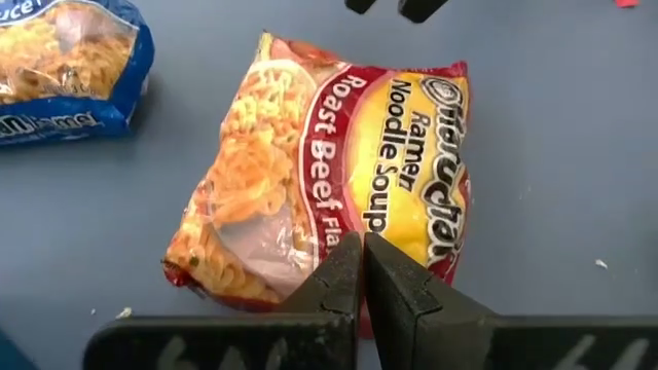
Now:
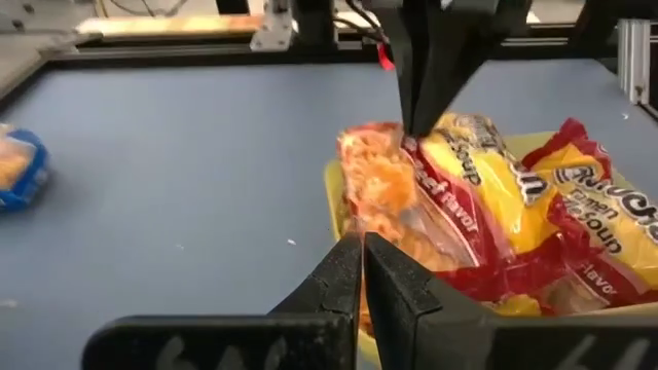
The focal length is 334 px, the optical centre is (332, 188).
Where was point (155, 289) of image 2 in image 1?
hidden
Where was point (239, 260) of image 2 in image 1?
[524, 288]
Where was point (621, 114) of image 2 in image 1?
out of view
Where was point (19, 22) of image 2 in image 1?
out of view
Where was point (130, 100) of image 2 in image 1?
out of view
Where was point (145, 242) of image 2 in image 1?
hidden
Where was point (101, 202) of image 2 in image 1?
hidden
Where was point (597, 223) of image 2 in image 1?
out of view
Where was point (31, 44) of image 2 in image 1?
out of view
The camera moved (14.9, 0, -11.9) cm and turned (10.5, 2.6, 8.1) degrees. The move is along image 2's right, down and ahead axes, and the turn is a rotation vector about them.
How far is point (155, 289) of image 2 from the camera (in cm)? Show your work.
Match in image 1: hidden, so can't triangulate
Depth ≈ 23.4 cm
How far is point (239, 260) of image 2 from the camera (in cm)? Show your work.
Match in image 1: (524, 288)
Lens distortion: small
Without the rotation = (524, 288) rotated by (-10.5, -2.6, -8.1) degrees = (533, 326)
Shift in x = 533 - 239 = 294 px
Pixels from centre = 533 - 332 = 201 px
Depth = (focal length · move right - pixels from centre · move ahead) / shift = (334 · 14.9 - 201 · (-11.9)) / 294 = (4976.6 - (-2391.9)) / 294 = 7368.5 / 294 = 25.1 cm
